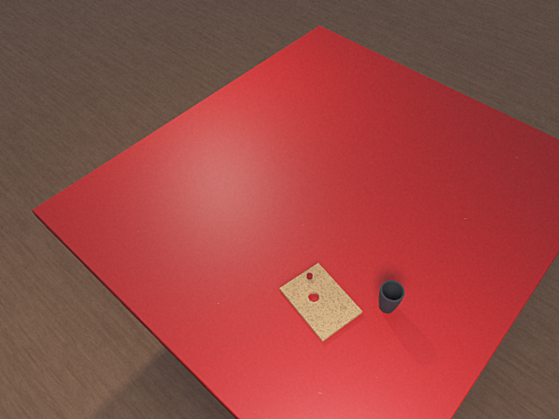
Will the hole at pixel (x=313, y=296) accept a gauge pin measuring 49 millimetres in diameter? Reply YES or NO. NO
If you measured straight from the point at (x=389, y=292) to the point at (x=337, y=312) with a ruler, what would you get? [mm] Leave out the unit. 115
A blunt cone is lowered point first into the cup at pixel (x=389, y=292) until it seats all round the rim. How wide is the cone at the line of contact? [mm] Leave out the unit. 41
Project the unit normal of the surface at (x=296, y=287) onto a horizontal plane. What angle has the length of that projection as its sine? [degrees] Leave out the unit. 0
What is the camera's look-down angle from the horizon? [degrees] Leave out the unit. 52
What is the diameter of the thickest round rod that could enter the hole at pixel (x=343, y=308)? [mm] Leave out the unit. 15
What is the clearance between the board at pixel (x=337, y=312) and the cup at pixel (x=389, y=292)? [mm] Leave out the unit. 36
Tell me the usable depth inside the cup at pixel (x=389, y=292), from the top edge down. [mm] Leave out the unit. 64
